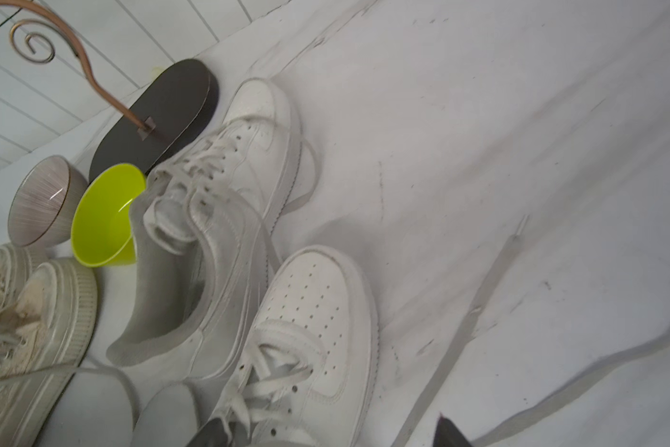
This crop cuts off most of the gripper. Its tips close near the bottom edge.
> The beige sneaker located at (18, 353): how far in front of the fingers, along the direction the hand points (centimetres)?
20
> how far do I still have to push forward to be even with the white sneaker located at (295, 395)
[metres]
0.08
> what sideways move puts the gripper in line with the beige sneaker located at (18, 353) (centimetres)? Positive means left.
34
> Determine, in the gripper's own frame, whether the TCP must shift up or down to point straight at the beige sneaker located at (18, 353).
down
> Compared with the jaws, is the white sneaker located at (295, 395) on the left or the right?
left
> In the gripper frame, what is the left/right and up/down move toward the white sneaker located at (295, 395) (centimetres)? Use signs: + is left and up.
2, -8
